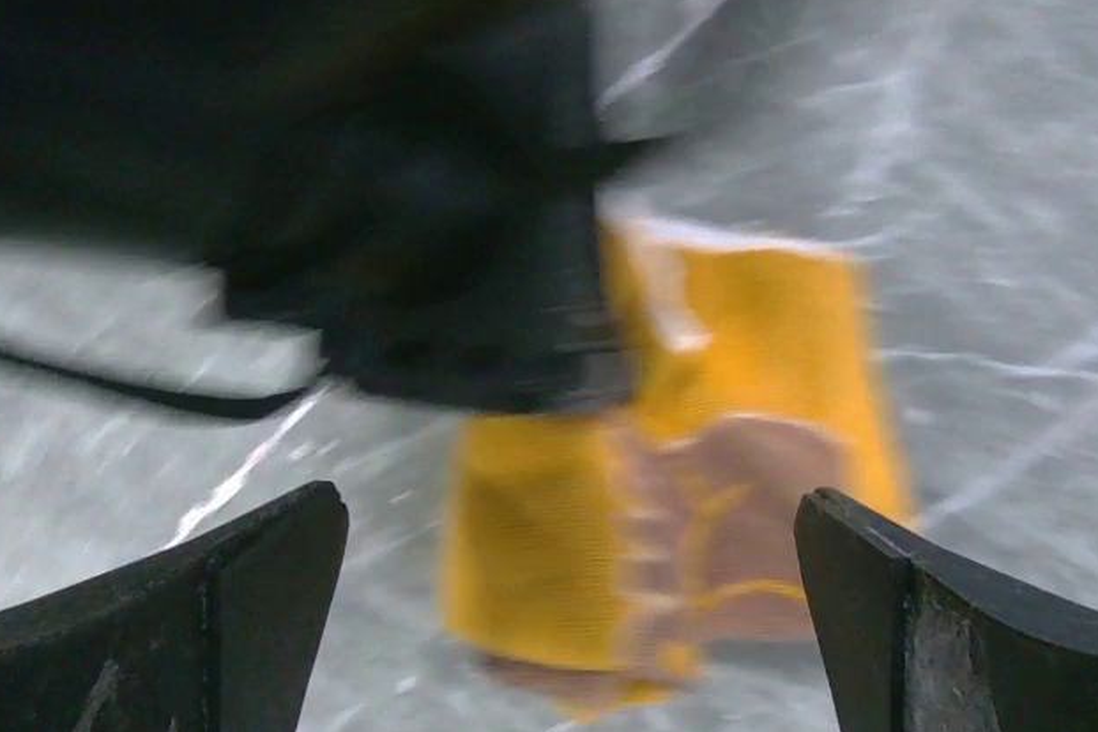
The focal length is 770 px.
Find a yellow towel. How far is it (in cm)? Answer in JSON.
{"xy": [619, 524], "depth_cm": 21.4}
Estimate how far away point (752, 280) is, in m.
0.260
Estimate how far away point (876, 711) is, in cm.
10.6
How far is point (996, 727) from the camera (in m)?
0.074
